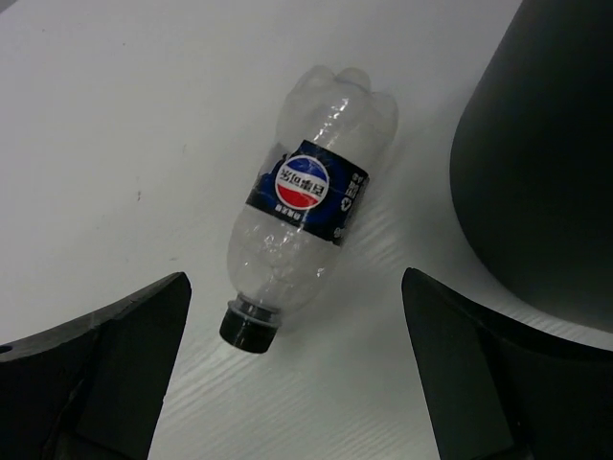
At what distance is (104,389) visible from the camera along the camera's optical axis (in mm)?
91

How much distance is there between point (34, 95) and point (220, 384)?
0.250m

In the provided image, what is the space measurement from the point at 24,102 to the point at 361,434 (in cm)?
32.8

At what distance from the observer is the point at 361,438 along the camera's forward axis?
214 mm

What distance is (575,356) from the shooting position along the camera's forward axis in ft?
0.216

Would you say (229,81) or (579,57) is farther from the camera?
(229,81)

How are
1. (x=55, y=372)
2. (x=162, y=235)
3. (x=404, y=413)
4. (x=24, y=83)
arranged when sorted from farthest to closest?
(x=24, y=83) → (x=162, y=235) → (x=404, y=413) → (x=55, y=372)

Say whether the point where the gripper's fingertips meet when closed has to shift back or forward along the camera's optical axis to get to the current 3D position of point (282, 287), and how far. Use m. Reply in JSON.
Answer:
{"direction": "forward", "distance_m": 0.038}

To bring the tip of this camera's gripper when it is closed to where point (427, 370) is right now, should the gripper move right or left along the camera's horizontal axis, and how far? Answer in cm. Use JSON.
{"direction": "right", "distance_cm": 4.4}

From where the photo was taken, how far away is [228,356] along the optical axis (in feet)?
0.758

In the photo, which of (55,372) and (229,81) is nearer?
(55,372)

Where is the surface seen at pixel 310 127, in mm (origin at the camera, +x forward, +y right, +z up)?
(175, 1, 48)

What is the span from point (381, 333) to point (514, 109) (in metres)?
0.137

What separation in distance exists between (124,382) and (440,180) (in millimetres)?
193

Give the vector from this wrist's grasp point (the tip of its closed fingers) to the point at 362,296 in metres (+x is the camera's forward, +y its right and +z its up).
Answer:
(0.075, 0.037, -0.018)

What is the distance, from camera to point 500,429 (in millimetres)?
75

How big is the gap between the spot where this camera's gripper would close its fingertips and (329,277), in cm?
8.2

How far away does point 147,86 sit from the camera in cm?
26.4

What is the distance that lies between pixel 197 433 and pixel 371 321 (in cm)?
12.5

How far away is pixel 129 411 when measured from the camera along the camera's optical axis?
0.336ft

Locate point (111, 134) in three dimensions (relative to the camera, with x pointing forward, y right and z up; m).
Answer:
(0.263, -0.138, 0.069)

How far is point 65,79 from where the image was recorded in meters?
0.275

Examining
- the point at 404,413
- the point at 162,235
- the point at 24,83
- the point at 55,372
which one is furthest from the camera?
the point at 24,83

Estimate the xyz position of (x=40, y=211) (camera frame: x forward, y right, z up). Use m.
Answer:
(0.264, -0.189, 0.015)

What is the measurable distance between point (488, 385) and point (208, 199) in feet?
0.667

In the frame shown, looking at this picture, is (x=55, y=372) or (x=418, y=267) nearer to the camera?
(x=55, y=372)

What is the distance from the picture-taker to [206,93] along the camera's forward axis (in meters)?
0.257
